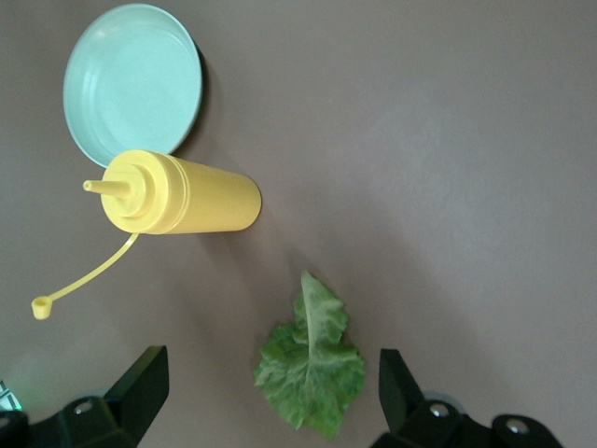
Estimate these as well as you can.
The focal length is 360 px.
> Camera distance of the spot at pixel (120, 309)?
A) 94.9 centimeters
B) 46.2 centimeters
B) 46.2 centimeters
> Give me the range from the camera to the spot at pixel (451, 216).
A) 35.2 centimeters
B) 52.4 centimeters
A) 35.2 centimeters
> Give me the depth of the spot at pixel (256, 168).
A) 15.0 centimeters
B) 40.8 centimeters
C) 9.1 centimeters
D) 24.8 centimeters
B) 40.8 centimeters
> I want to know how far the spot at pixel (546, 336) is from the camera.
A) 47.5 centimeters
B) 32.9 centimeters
B) 32.9 centimeters
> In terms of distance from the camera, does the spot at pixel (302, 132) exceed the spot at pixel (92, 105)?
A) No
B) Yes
A) No
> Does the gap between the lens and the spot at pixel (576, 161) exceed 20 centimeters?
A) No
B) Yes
B) Yes
